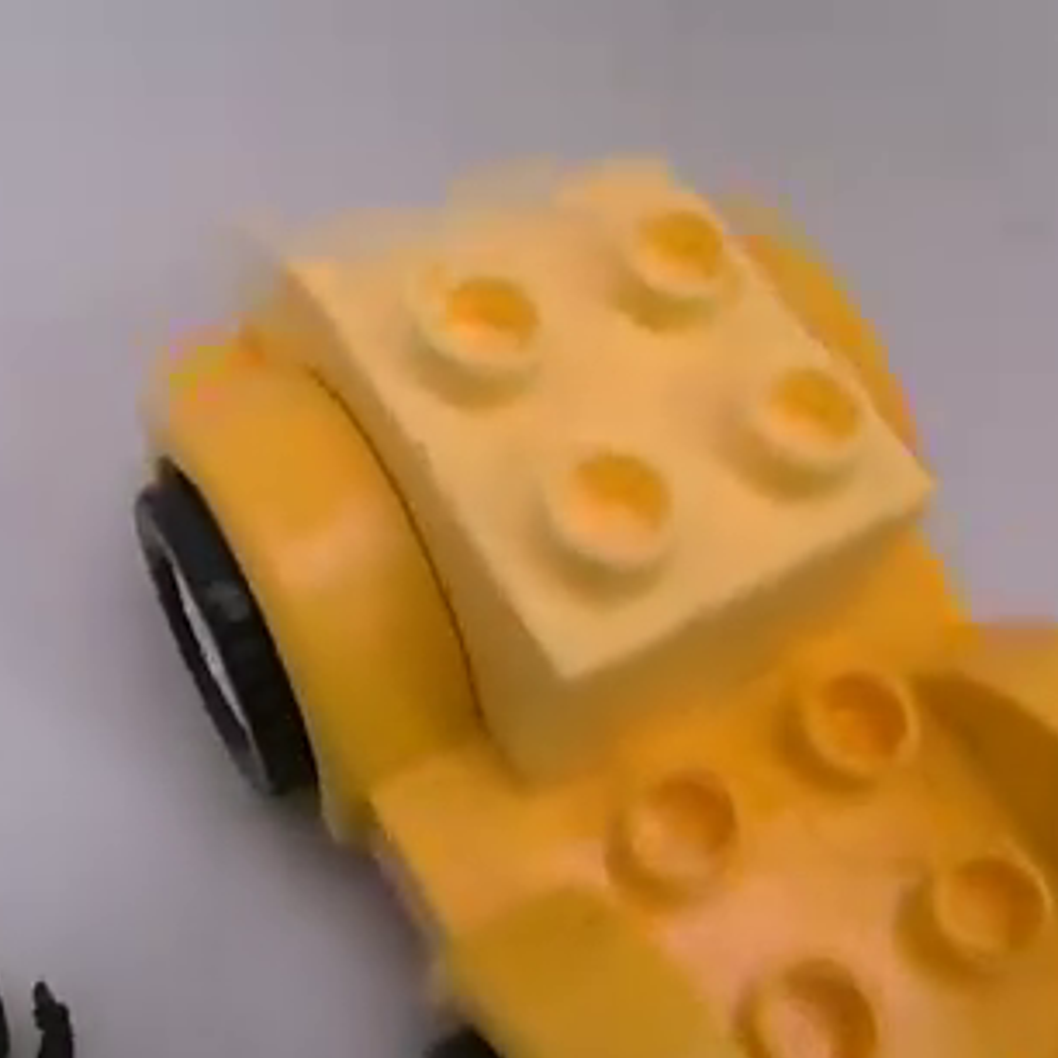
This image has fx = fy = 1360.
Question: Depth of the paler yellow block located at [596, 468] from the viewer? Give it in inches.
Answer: 3.6 inches

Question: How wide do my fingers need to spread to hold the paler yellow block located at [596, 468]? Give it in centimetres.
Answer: 3.2 centimetres

